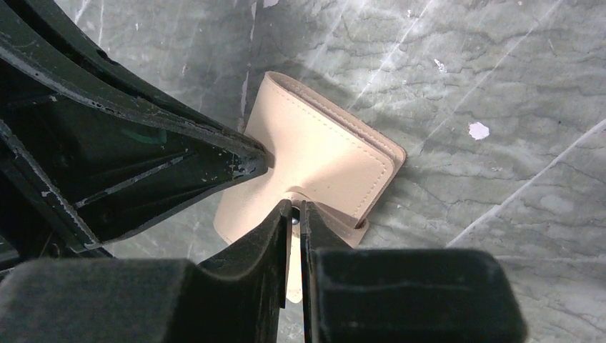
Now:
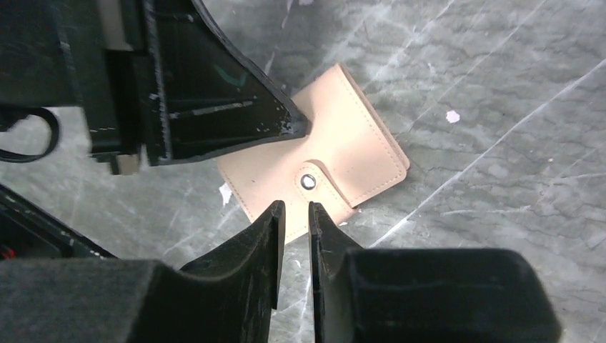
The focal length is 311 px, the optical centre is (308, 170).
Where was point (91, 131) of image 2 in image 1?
moved
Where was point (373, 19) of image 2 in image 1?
[353, 11]
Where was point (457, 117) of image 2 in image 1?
[486, 131]
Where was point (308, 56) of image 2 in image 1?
[284, 70]
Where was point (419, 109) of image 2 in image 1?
[429, 124]
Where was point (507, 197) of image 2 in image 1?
[575, 241]
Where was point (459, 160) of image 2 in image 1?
[495, 189]
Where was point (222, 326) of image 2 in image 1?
on the gripper
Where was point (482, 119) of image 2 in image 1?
[524, 132]
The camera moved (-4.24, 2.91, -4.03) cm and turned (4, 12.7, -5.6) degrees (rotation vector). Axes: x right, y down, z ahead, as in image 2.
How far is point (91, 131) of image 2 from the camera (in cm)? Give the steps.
Same point in image 1: it moved, so can't triangulate
Depth ≈ 11.1 cm
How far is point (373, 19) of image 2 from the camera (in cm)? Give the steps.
Same point in image 1: (353, 11)
Lens distortion: small
Corrected for the turn = (353, 11) rotated by (-4, -12.7, 5.6) degrees = (297, 41)
Shift in x = 297 - 373 = -76 px
Pixels from centre = 297 - 308 = -11 px
Depth = (focal length * move right - pixels from centre * move ahead) / shift = (311 * (-4.24) - (-11) * (-4.03)) / (-76) = (-1318.64 - 44.33) / (-76) = -1362.97 / (-76) = 17.9 cm
